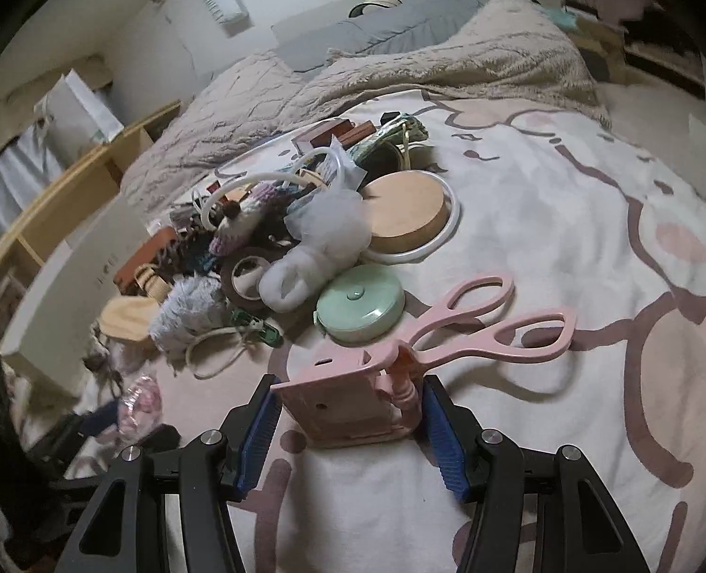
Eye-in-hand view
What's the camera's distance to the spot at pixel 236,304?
6.9 inches
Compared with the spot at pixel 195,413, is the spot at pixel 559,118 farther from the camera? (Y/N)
Y
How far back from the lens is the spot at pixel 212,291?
6.9 inches
